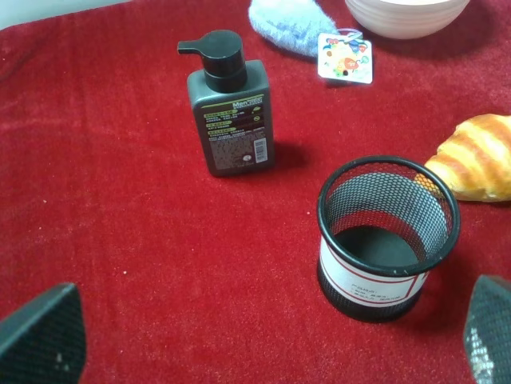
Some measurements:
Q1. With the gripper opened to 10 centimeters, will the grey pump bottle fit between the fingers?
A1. yep

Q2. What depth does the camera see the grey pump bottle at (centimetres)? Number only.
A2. 37.8

